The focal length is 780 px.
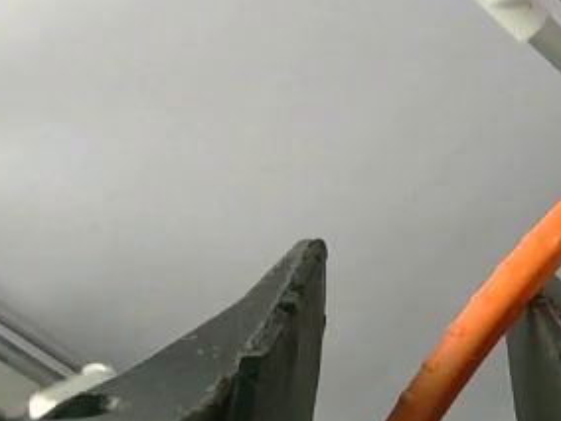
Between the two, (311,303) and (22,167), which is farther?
(22,167)

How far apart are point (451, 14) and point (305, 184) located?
0.190 metres

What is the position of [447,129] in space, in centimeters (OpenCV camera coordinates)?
(13.2, -6.4, 60.1)

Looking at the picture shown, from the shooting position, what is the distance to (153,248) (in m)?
0.731

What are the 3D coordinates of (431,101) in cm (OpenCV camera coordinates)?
(11.8, -8.5, 59.5)

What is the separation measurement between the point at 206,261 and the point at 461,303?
23.1 centimetres

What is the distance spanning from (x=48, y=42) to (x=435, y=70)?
31.5 centimetres

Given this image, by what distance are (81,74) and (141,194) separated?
11.3cm

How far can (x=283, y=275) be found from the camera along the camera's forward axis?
13.0 centimetres

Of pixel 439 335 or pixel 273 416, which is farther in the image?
pixel 439 335

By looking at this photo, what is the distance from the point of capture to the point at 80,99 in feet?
2.228

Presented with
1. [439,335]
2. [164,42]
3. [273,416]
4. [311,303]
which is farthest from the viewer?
[439,335]

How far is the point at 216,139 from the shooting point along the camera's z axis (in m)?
0.662

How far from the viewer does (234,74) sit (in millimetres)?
632

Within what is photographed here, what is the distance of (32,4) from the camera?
651 millimetres

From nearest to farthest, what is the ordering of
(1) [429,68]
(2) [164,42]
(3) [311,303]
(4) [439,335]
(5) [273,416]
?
(5) [273,416] < (3) [311,303] < (1) [429,68] < (2) [164,42] < (4) [439,335]

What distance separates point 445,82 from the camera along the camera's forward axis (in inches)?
23.02

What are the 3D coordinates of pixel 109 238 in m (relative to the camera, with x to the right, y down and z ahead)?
(-0.150, 0.024, 0.737)

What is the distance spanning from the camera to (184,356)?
0.098 meters

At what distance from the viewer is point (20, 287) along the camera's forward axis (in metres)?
0.792

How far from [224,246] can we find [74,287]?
0.161 meters

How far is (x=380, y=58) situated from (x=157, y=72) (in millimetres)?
184

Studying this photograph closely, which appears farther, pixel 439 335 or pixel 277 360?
pixel 439 335
